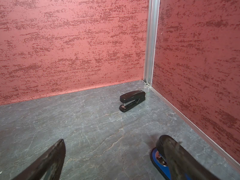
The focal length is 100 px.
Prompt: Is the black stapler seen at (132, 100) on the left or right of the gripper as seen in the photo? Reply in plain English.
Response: With the gripper as reference, the black stapler seen at (132, 100) sits to the right.

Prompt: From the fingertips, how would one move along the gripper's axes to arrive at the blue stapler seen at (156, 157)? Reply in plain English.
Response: In the end effector's own frame, reaching the blue stapler seen at (156, 157) takes a move of 85 mm to the right, 116 mm down and 60 mm forward.

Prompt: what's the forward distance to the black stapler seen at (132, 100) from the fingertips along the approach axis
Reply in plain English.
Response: The forward offset of the black stapler seen at (132, 100) from the gripper's fingertips along the approach axis is 225 mm.

